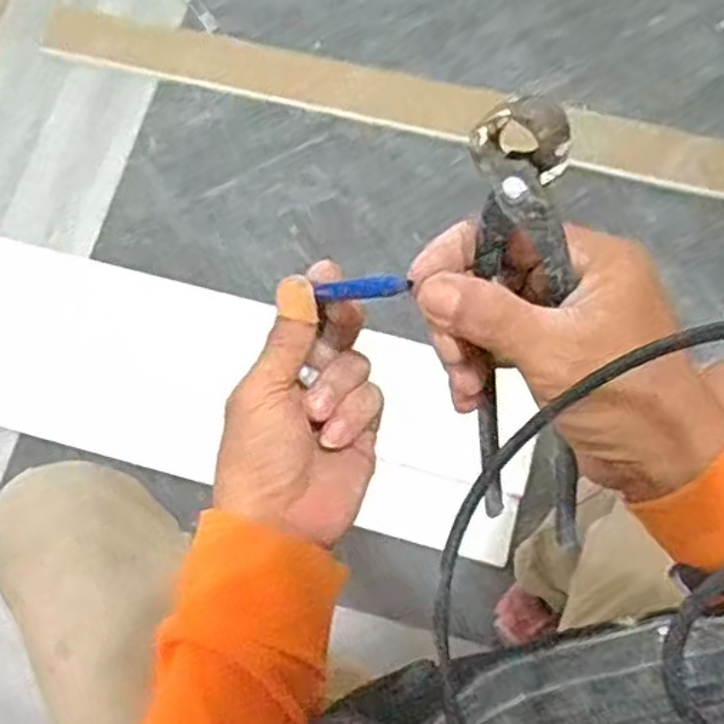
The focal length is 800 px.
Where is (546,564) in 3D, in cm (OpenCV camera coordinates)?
(21.3, 23.9, 94.3)

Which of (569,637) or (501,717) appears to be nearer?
(501,717)

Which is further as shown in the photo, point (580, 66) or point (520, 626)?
point (580, 66)

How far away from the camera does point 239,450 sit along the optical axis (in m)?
0.363

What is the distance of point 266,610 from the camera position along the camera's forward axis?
339 millimetres

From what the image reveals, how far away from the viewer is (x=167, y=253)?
1206 millimetres

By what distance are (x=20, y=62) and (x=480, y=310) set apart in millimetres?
1296

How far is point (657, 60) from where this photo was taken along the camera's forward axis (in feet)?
4.636

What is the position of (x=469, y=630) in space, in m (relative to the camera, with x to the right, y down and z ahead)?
(0.138, 0.349, 1.023)

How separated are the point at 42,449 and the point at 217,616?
2.732 ft

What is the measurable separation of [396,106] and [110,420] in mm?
681

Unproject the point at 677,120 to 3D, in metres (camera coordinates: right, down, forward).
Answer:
(0.493, -0.373, 1.407)

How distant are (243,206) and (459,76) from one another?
0.422 metres

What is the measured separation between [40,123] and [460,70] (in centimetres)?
68.6

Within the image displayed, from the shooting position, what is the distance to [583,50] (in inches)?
55.74

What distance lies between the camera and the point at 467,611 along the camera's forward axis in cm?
103.4

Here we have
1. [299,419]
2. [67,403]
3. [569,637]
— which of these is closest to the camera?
[569,637]

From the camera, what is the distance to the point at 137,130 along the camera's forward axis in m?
1.297

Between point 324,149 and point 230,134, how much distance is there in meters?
0.154

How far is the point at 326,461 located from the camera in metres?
0.382

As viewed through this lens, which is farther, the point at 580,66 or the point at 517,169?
the point at 580,66

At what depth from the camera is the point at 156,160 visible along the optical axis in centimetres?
127.6

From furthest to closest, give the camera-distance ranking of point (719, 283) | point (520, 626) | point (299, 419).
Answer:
1. point (719, 283)
2. point (520, 626)
3. point (299, 419)
